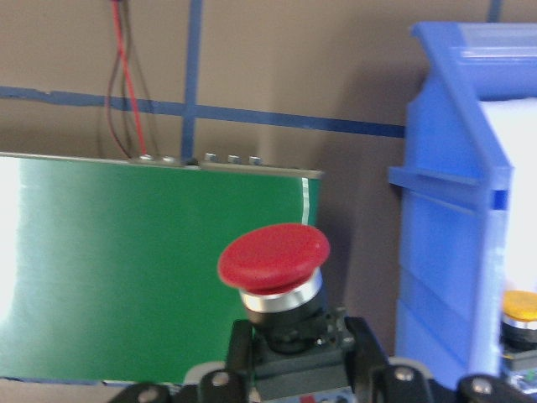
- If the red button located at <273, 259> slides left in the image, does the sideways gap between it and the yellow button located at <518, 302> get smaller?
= no
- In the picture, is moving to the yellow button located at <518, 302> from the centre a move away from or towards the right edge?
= towards
